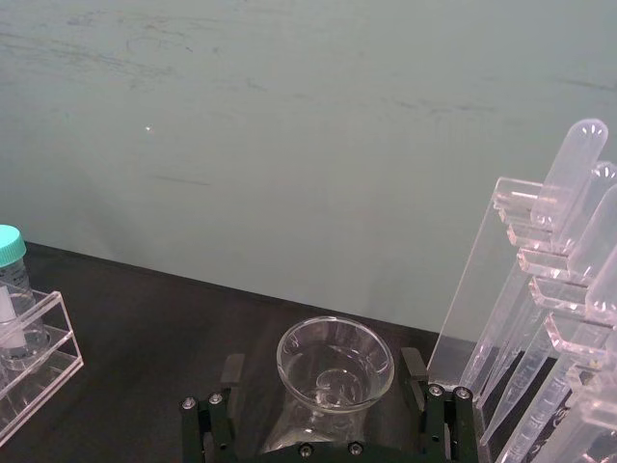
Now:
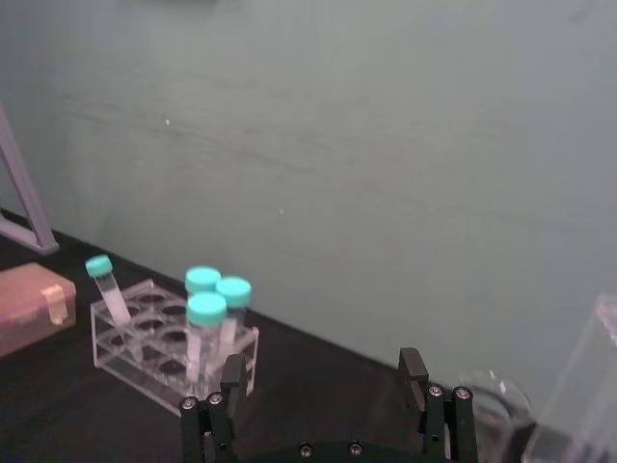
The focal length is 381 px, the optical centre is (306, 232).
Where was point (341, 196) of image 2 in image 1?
[213, 100]
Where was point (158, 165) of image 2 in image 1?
out of view
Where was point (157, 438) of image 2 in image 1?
out of view
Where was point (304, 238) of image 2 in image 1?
[180, 159]
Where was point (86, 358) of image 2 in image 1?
out of view
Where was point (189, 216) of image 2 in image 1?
[35, 149]
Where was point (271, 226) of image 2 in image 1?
[138, 149]
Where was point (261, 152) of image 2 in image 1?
[101, 52]
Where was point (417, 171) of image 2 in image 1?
[298, 55]
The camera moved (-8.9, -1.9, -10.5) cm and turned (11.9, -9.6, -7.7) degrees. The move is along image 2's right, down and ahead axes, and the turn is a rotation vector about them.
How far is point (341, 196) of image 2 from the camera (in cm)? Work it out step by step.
Same point in image 1: (213, 100)
Lens distortion: small
With the camera's turn undone = (213, 100) rotated by (-11.9, 9.6, 7.7) degrees = (293, 179)
Parallax in x = 293 - 341 = -48 px
Pixels from centre = 293 - 306 = -13 px
Depth = (focal length × move right - pixels from centre × move ahead) / parallax = (381 × (-8.9) - (-13) × (-10.5)) / (-48) = (-3390.9 - 136.5) / (-48) = -3527.4 / (-48) = 73.5 cm
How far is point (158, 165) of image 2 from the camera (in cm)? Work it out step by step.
Same point in image 1: out of view, so can't triangulate
Depth by eye ≈ 90.4 cm
